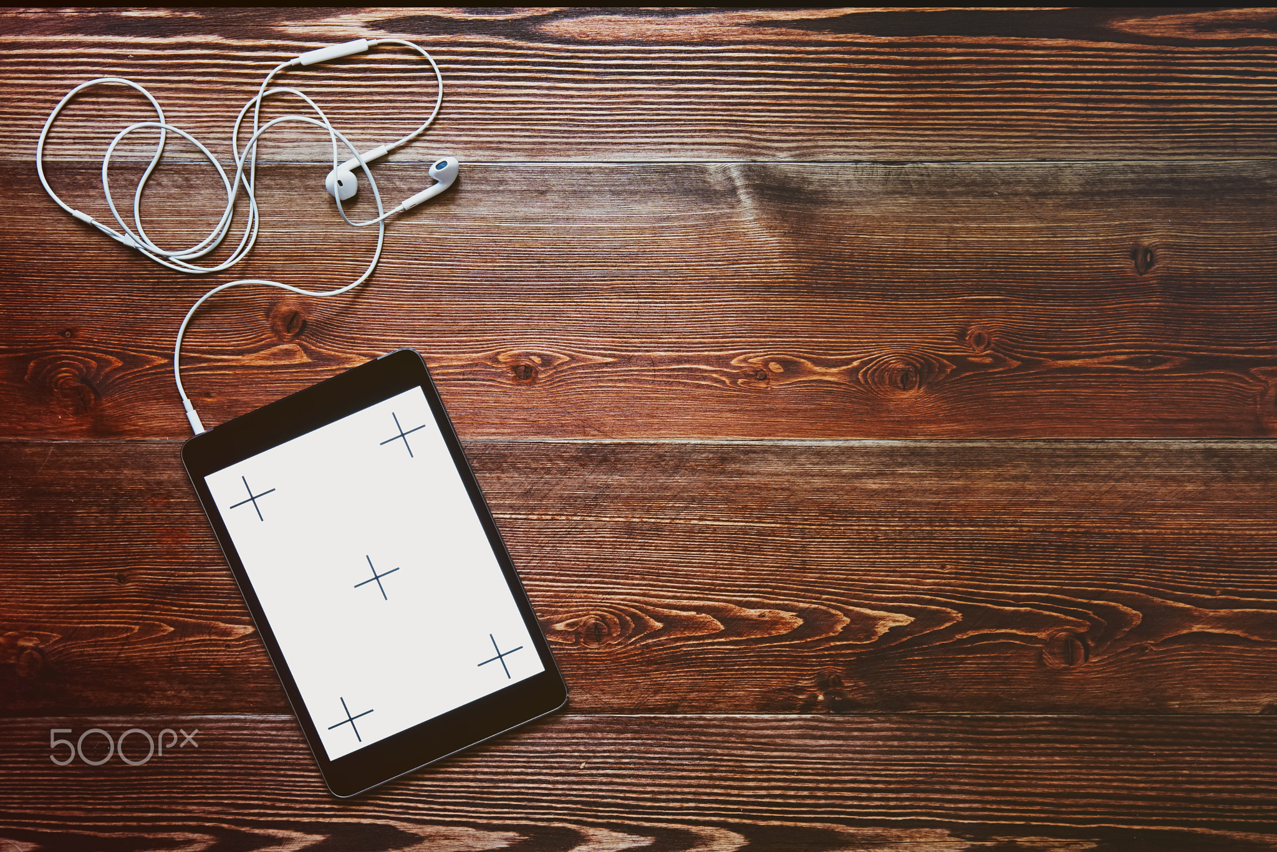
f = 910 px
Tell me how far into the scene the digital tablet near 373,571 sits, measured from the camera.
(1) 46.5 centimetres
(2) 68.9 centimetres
1
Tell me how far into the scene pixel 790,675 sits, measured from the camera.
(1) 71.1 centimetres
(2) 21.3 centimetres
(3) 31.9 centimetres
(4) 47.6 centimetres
4
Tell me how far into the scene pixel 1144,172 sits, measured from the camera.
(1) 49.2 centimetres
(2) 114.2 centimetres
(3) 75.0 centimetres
1
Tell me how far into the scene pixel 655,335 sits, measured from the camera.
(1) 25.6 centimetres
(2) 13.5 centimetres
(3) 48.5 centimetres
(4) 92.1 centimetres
3
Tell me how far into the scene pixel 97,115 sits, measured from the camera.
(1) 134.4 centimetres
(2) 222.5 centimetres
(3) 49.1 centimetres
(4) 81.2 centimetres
3
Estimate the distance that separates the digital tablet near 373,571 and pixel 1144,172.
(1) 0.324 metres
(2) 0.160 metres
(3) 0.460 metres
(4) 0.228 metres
3
